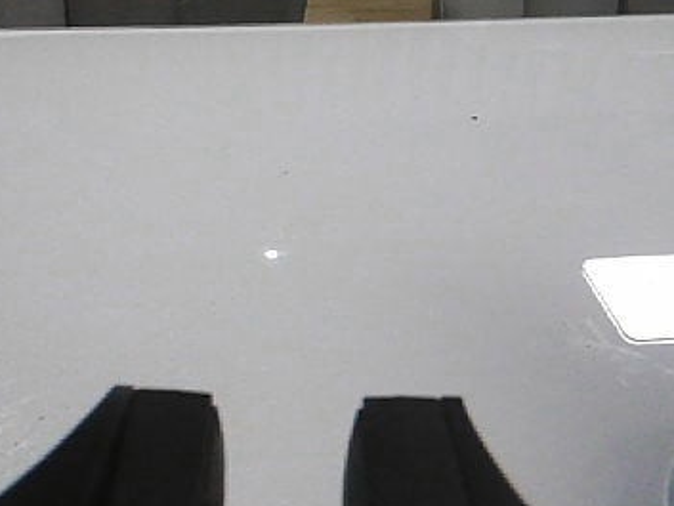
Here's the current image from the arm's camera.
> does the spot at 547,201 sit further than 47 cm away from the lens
Yes.
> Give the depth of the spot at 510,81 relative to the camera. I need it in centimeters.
76.2 cm.
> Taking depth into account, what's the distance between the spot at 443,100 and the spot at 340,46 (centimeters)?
12.2 cm.
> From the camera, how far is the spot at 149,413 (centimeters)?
11.0 cm.
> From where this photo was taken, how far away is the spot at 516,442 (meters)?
0.442 m.
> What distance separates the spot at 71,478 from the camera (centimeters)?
9.2 cm.
